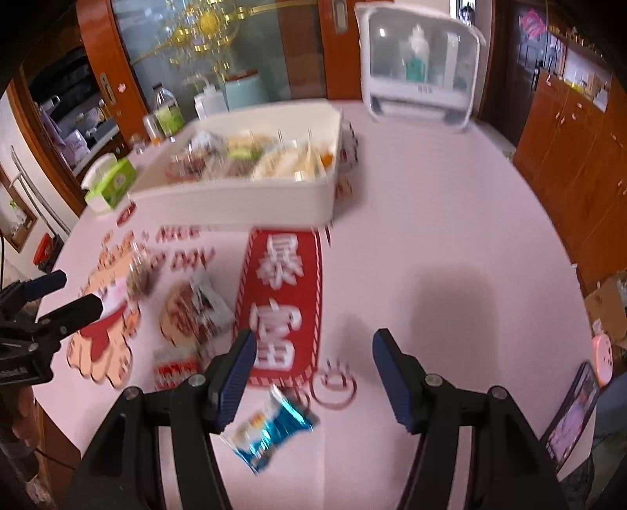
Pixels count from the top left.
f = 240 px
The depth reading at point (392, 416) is 18.1 cm.
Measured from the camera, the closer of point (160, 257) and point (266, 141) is point (160, 257).
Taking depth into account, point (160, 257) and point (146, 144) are 61.2 cm apart.
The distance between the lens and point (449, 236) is 27.8 cm.
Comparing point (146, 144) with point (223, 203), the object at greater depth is point (146, 144).
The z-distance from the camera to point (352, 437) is 17.5 cm.
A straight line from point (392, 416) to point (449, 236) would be 22.9 cm long.
